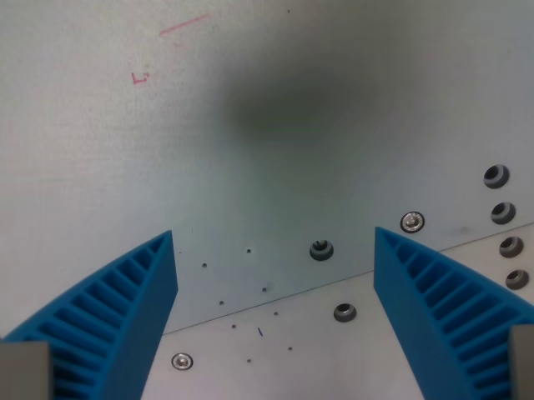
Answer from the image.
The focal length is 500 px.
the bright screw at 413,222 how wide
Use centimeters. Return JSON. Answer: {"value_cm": 1.6}
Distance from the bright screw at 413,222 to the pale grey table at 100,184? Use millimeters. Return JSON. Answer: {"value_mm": 221}
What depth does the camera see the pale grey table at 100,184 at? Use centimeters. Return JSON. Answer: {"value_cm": 34.9}
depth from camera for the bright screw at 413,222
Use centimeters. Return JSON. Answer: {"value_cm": 36.0}
